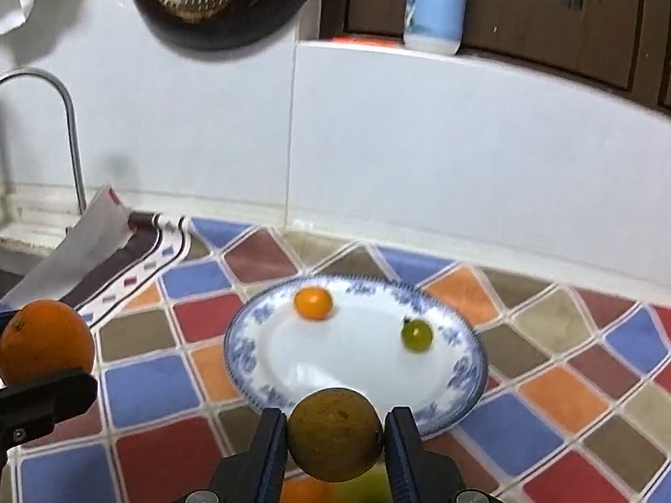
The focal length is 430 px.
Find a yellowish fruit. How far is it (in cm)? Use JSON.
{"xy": [335, 433], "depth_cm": 10.7}
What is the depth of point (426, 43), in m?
0.36
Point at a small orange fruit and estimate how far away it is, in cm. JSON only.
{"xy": [47, 338], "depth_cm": 12.5}
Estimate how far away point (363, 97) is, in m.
0.40
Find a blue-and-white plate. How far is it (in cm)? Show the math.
Position in the image: (280, 357)
Edges: (227, 329), (487, 371)
Size in the image = √((487 − 227)² + (371 − 329)²) = 263 px
Real size ≈ 22.1 cm
Depth = focal length × real size ÷ size in the image = 430 × 22.1 ÷ 263 = 36.1 cm
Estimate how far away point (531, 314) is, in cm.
42.3
